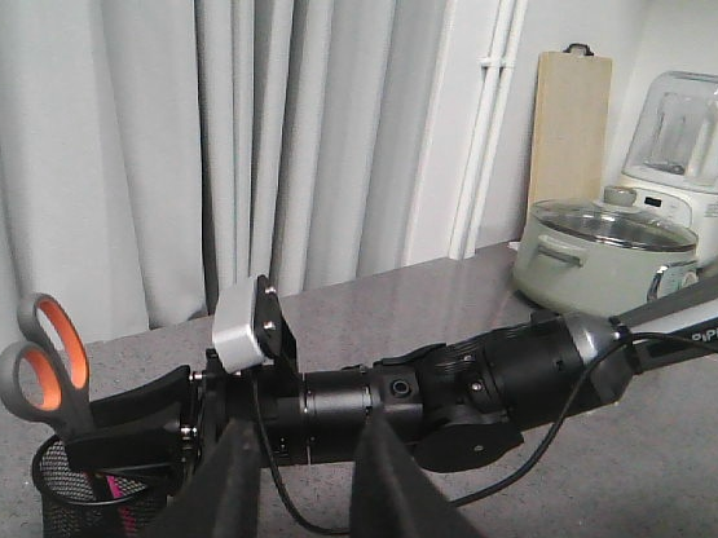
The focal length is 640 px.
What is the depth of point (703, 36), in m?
1.289
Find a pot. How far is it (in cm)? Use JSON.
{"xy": [597, 258], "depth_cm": 90.1}
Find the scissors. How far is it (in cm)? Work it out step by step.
Position in the image: (65, 410)
Edges: (35, 293), (46, 422)
Size in the image = √((46 - 35)² + (422 - 293)²) = 129 px
True size ≈ 6.9 cm
Distance = focal length × true size / size in the image = 640 × 6.9 / 129 = 34.2 cm
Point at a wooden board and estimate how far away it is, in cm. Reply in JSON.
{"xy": [573, 83], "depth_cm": 126.8}
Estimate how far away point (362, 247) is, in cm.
104.8
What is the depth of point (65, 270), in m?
0.693
